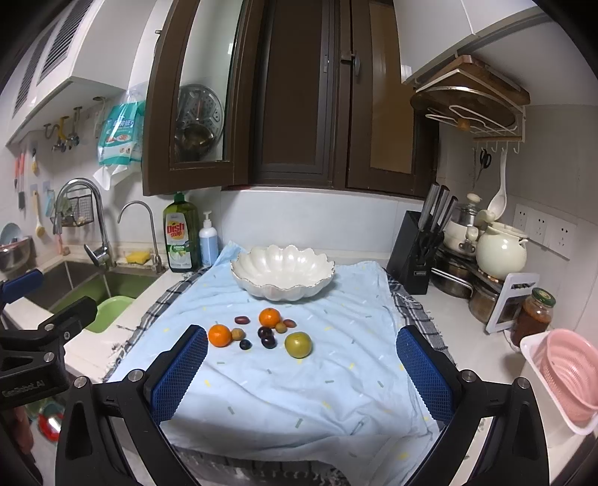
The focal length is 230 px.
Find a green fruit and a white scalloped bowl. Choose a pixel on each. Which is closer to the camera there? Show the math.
Green fruit: pixel (298, 344), depth ≈ 37.5 cm
White scalloped bowl: pixel (282, 272), depth ≈ 70.2 cm
Compare the depths: 37.5 < 70.2
Closer: green fruit
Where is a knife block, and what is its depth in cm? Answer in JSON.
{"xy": [415, 254], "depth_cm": 58.8}
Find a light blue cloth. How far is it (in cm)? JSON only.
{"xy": [299, 389], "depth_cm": 31.7}
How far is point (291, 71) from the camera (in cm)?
67.2
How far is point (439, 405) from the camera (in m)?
0.061
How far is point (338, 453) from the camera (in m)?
0.208
